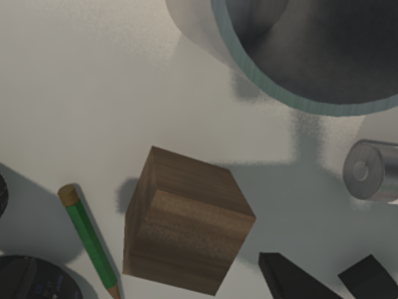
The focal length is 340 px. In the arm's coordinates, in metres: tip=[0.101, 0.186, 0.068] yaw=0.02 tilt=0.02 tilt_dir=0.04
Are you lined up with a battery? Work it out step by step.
Battery: at (391, 175)
Spot straight below the gripper: (142, 146)
Gap right in the image ~ 0.131 m
Gap up in the image ~ -0.006 m
Image right, in the arm's axes = (cos(yaw), sin(yaw)) = (cos(0.02), sin(0.02)) = (1.000, 0.020)
Image up, in the arm's axes = (-sin(yaw), cos(yaw)) = (-0.020, 1.000)
Move = gap right * image right + gap up * image up = 0.131 * (1.000, 0.020) + (-0.006) * (-0.020, 1.000) = (0.131, -0.003) m
Target = tip + move = (0.101, 0.186) + (0.131, -0.003) = (0.232, 0.183) m
Length of the move = sqrt(0.131**2 + (-0.003)**2) = 0.131 m
Lined up (within 0.02 m)? 0.131 >= 0.02, so no
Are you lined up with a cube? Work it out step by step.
Cube: at (184, 222)
Spot straight below the gripper: (142, 146)
Gap right in the image ~ 0.019 m
Gap up in the image ~ -0.017 m
Image right, in the arm's axes = (cos(yaw), sin(yaw)) = (cos(0.02), sin(0.02)) = (1.000, 0.020)
Image up, in the arm's axes = (-sin(yaw), cos(yaw)) = (-0.020, 1.000)
Move = gap right * image right + gap up * image up = 0.019 * (1.000, 0.020) + (-0.017) * (-0.020, 1.000) = (0.019, -0.017) m
Target = tip + move = (0.101, 0.186) + (0.019, -0.017) = (0.120, 0.169) m
Length of the move = sqrt(0.019**2 + (-0.017)**2) = 0.025 m
Lined up (within 0.02 m)? 0.025 >= 0.02, so no
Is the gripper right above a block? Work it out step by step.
Block: at (371, 284)
Spot straight below the gripper: (142, 146)
Gap right in the image ~ 0.151 m
Gap up in the image ~ -0.098 m
Image right, in the arm's axes = (cos(yaw), sin(yaw)) = (cos(0.02), sin(0.02)) = (1.000, 0.020)
Image up, in the arm's axes = (-sin(yaw), cos(yaw)) = (-0.020, 1.000)
Move = gap right * image right + gap up * image up = 0.151 * (1.000, 0.020) + (-0.098) * (-0.020, 1.000) = (0.153, -0.095) m
Target = tip + move = (0.101, 0.186) + (0.153, -0.095) = (0.254, 0.091) m
Length of the move = sqrt(0.153**2 + (-0.095)**2) = 0.180 m
Lined up (within 0.02 m)? 0.180 >= 0.02, so no
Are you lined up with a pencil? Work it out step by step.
Pencil: at (89, 240)
Spot straight below the gripper: (142, 146)
Gap right in the image ~ -0.034 m
Gap up in the image ~ -0.056 m
Image right, in the arm's axes = (cos(yaw), sin(yaw)) = (cos(0.02), sin(0.02)) = (1.000, 0.020)
Image up, in the arm's axes = (-sin(yaw), cos(yaw)) = (-0.020, 1.000)
Move = gap right * image right + gap up * image up = -0.034 * (1.000, 0.020) + (-0.056) * (-0.020, 1.000) = (-0.033, -0.057) m
Target = tip + move = (0.101, 0.186) + (-0.033, -0.057) = (0.068, 0.129) m
Length of the move = sqrt((-0.033)**2 + (-0.057)**2) = 0.066 m
Lined up (within 0.02 m)? 0.066 >= 0.02, so no
